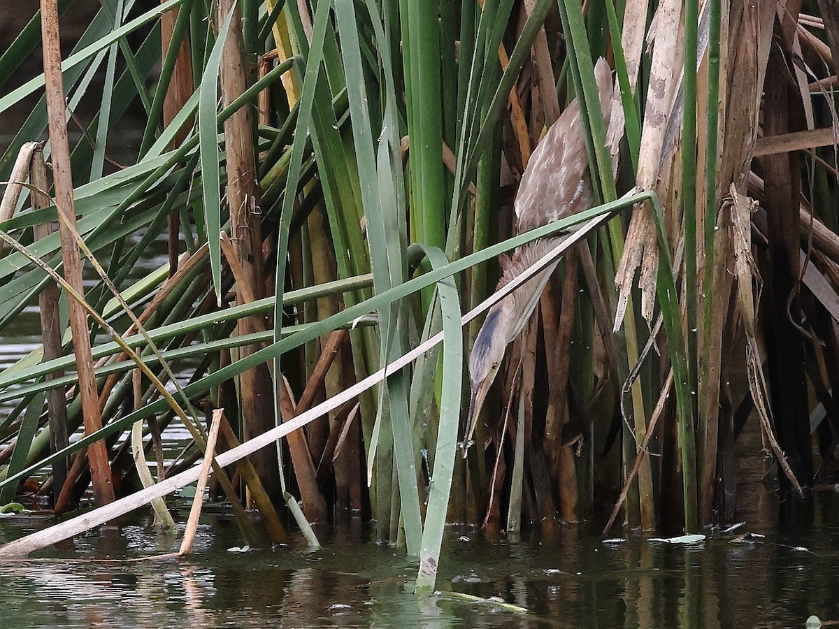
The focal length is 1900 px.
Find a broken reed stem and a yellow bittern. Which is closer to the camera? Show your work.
Broken reed stem: at (49, 330), depth ≈ 170.0 cm
Yellow bittern: at (534, 210), depth ≈ 141.9 cm
Comparison: 141.9 < 170.0
Closer: yellow bittern
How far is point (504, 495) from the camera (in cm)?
157.7
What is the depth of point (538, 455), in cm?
155.1
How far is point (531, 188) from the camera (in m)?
1.41
